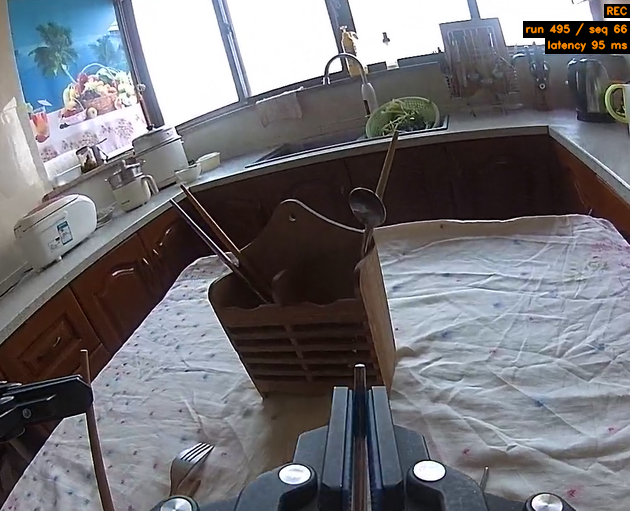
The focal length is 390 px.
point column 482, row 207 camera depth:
1.26 meters
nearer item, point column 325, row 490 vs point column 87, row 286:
Point column 325, row 490
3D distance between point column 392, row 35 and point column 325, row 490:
2.05 meters
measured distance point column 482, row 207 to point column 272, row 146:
1.15 meters
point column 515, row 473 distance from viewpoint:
0.23 meters
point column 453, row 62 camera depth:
1.38 meters
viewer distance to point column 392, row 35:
1.71 meters
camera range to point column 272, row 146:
1.97 meters
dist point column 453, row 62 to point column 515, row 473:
1.56 meters
